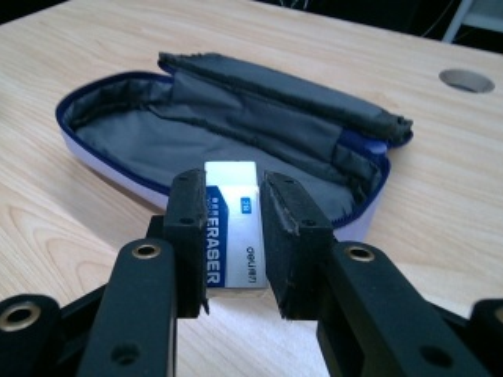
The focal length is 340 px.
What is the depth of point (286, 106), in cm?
24.6
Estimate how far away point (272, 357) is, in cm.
16.8
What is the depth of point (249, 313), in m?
0.184
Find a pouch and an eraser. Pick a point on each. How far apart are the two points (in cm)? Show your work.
Pouch: at (148, 123), depth: about 29.1 cm
Eraser: at (234, 237), depth: about 9.8 cm
Difference in the image plane: about 9.0 cm
Depth difference = 29.1 - 9.8 = 19.3 cm
Straight-line distance = sqrt(difference in the image plane^2 + depth difference^2) = sqrt(9.0^2 + 19.3^2) = 21.3 cm
